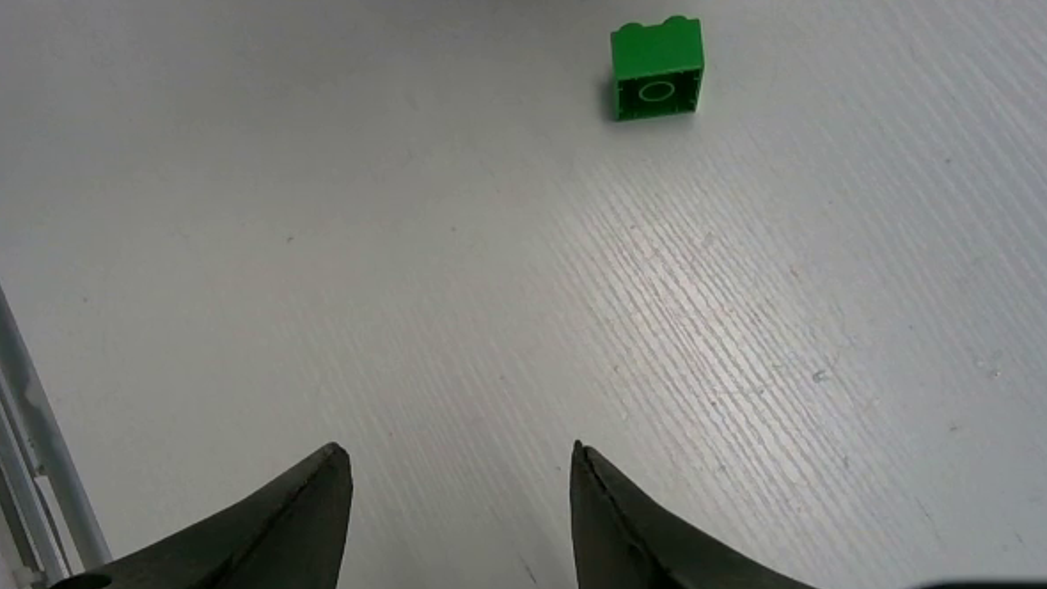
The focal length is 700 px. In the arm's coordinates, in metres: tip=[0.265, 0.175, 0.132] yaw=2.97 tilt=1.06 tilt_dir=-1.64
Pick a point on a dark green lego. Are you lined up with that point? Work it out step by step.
Dark green lego: at (659, 59)
Where the gripper would land if it went straight down: (525, 480)
Offset right in the image ≈ 0.053 m
Offset up in the image ≈ 0.147 m
Image right, in the arm's axes = (cos(yaw), sin(yaw)) = (cos(2.97), sin(2.97)) = (-0.985, 0.171)
Image up, in the arm's axes = (-sin(yaw), cos(yaw)) = (-0.171, -0.985)
Move = offset right * image right + offset up * image up = 0.053 * (-0.985, 0.171) + 0.147 * (-0.171, -0.985) = (-0.077, -0.136) m
Target = tip + move = (0.265, 0.175) + (-0.077, -0.136) = (0.188, 0.039) m
Distance to move = sqrt((-0.077)^2 + (-0.136)^2) = 0.156 m
Lined up (within 0.02 m)? 0.156 >= 0.02, so no
